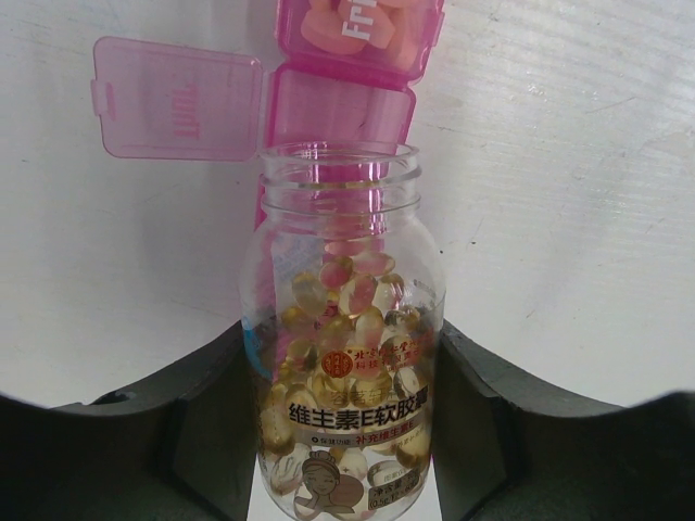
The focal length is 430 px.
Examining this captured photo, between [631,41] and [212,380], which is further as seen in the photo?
[631,41]

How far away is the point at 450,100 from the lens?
0.138 m

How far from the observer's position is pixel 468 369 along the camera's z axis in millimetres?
91

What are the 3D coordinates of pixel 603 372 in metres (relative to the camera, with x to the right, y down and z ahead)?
(0.128, 0.053, 0.213)

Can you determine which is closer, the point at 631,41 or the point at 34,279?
the point at 631,41

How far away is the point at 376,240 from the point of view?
8.9cm

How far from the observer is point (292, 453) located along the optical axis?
9.8 cm

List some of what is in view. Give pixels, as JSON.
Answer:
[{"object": "small clear bottle", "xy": [342, 326]}]

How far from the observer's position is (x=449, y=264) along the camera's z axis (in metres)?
0.174

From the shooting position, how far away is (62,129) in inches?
5.48

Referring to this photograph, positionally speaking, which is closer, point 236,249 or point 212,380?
point 212,380

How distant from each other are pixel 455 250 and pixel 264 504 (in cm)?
20.8

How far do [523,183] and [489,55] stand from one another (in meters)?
0.047

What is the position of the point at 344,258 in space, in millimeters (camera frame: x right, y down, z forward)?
(-1, -2, 89)

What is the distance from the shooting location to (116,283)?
0.570ft

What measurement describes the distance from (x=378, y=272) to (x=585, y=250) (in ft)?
0.400

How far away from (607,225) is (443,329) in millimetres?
95

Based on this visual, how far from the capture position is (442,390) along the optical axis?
0.110 m
